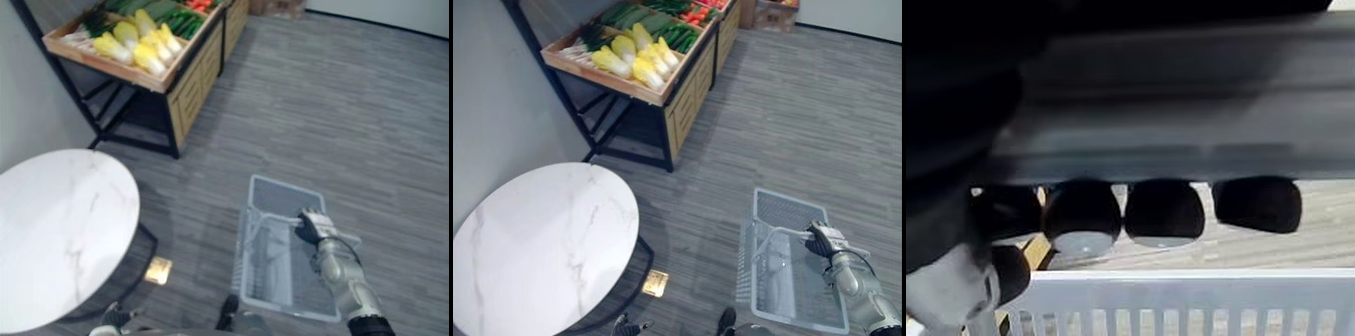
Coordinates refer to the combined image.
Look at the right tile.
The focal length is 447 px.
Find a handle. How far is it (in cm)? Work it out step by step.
Pixel: (1352, 137)
Edges: (1267, 24), (1270, 174)
Span in the image = √((1270 - 1267)² + (174 - 24)²) = 150 px
True span ≈ 2.3 cm
Distance from the camera = focal length × true span / span in the image = 447 × 2.3 / 150 = 6.9 cm
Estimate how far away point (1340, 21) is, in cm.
6.7
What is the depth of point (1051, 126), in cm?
7.7
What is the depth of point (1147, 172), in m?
0.08
